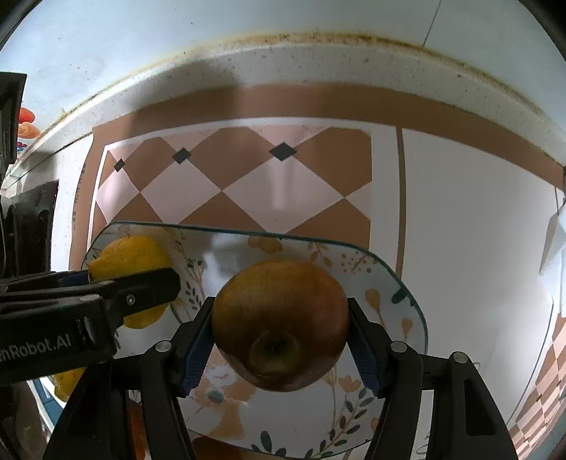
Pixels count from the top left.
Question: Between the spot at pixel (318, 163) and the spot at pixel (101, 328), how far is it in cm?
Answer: 14.7 centimeters

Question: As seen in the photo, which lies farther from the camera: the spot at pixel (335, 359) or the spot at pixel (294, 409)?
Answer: the spot at pixel (294, 409)

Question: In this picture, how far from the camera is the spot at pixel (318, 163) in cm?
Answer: 14.7 centimeters

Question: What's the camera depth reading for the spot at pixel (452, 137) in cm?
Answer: 13.2 centimeters

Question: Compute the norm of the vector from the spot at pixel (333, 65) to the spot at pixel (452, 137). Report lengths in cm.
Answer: 10.7 centimeters

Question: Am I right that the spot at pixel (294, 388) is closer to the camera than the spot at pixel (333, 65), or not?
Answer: yes

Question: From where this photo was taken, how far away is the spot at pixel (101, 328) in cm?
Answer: 4.7 centimeters

